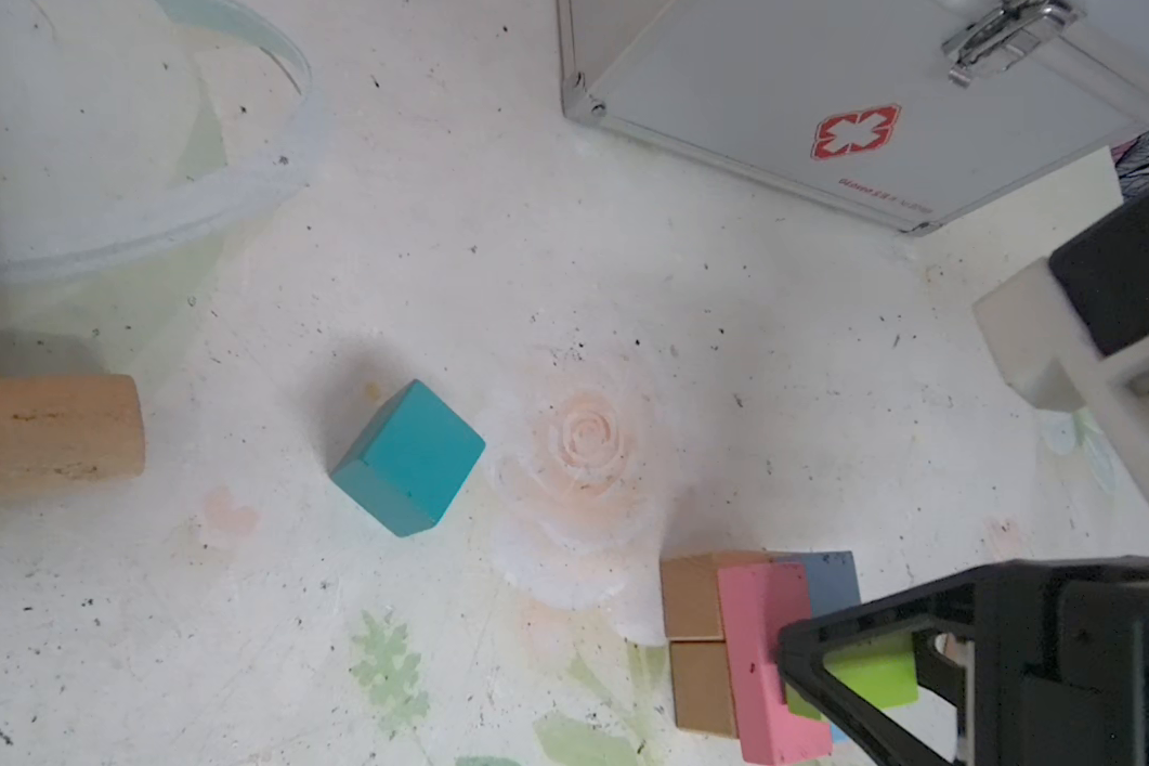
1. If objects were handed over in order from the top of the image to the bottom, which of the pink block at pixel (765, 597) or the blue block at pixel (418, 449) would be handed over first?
the blue block
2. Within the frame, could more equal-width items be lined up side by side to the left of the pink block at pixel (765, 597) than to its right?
yes
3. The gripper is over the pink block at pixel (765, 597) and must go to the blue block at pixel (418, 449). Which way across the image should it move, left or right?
left
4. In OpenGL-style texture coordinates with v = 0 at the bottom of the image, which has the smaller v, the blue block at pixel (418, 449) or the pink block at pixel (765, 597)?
the pink block
